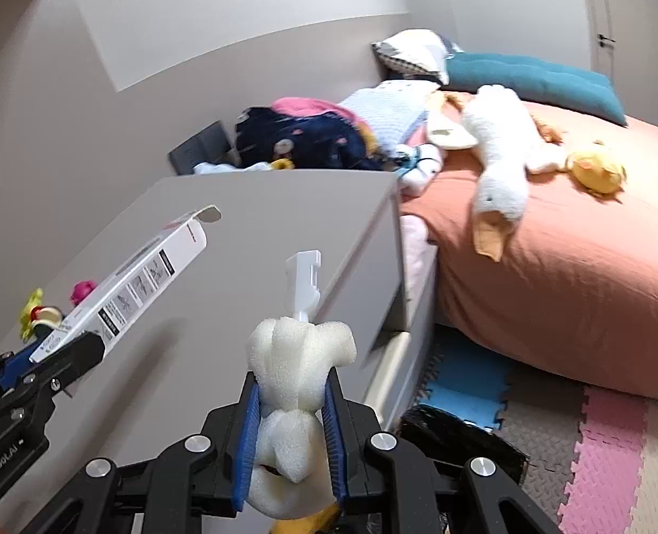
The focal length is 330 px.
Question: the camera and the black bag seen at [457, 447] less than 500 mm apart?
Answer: no

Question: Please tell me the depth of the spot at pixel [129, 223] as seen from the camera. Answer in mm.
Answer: about 500 mm

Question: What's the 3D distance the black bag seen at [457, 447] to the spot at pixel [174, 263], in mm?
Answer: about 761 mm

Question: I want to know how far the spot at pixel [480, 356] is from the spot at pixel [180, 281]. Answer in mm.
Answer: about 962 mm

